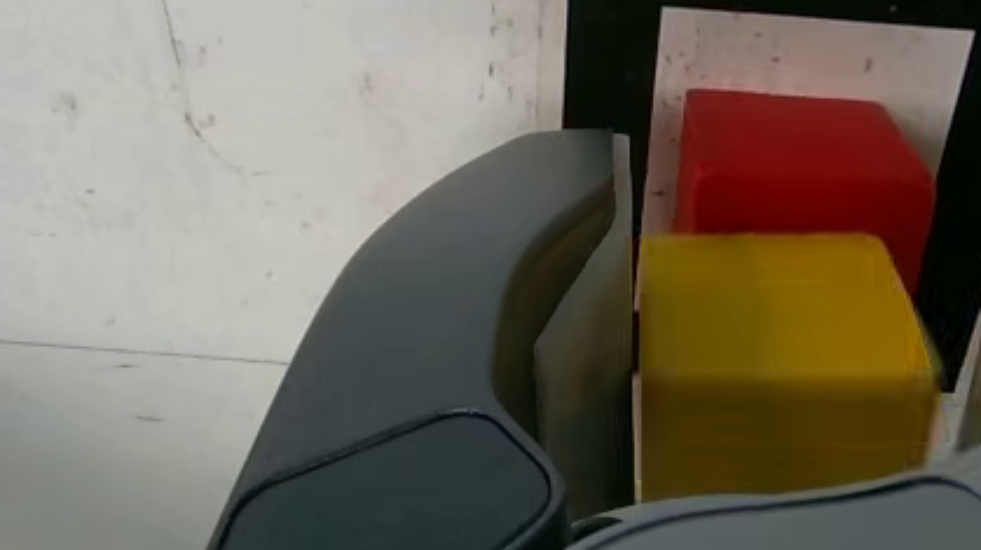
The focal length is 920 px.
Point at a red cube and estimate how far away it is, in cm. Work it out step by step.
Pixel: (773, 162)
Opposite edges: (682, 142), (933, 208)
Apparent size = sqrt((933 - 682)**2 + (208 - 142)**2) = 260 px
Physical size ~ 4.5 cm
Depth = focal length * physical size / apparent size = 920 * 4.5 / 260 = 15.9 cm
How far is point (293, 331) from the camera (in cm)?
21.7
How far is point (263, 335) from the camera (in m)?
0.22
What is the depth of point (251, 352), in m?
0.22
